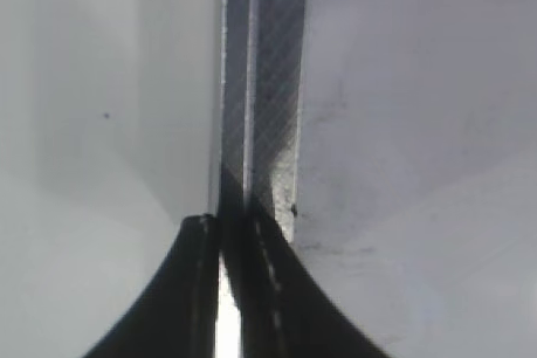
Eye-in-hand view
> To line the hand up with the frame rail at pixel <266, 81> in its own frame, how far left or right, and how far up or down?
0.3 inches right, 1.6 inches up
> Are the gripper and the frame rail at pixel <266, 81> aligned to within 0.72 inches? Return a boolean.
False
